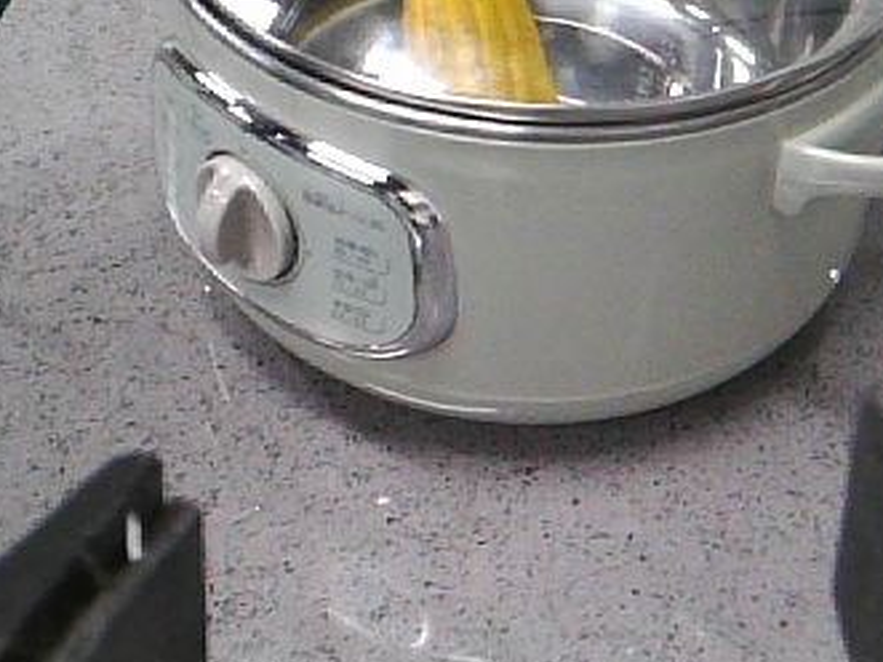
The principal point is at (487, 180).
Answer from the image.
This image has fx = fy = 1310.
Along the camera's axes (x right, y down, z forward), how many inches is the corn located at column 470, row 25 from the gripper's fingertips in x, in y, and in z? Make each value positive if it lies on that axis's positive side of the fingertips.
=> (-0.3, -3.3, 12.8)
